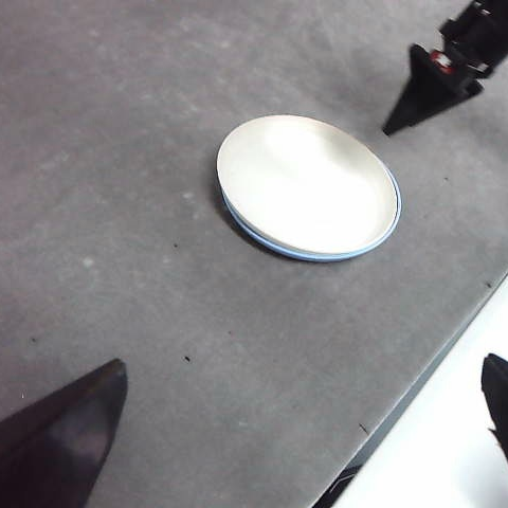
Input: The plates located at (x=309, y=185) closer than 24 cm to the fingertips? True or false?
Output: False.
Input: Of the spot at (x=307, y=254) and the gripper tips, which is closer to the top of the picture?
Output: The spot at (x=307, y=254).
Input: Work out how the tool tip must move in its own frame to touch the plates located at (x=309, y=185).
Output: Right by 0.2 cm, then down by 4.8 cm, then forward by 44.0 cm.
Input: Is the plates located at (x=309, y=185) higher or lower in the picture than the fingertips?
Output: Higher.
